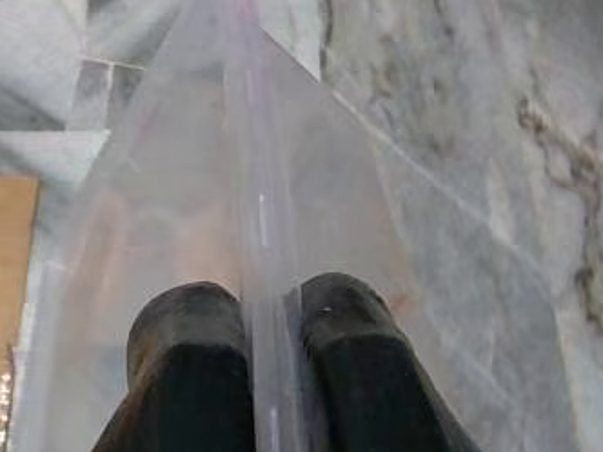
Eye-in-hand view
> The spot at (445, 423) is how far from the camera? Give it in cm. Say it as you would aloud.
Seven centimetres.
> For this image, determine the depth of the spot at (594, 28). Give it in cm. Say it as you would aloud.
One hundred thirty-two centimetres.
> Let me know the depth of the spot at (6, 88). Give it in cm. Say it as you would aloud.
Ninety-nine centimetres.
